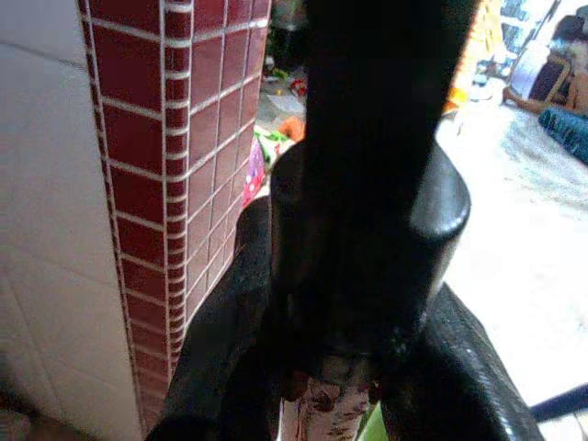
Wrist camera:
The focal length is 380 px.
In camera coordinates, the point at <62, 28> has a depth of 21.8cm.
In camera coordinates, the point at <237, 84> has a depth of 31.4cm.
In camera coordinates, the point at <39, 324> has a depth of 46.2cm.
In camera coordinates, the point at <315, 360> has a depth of 6.4cm.
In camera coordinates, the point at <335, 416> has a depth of 8.0cm.
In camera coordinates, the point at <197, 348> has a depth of 5.9cm.
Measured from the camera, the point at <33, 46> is 23.1cm away.
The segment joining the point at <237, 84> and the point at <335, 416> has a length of 28.8cm.
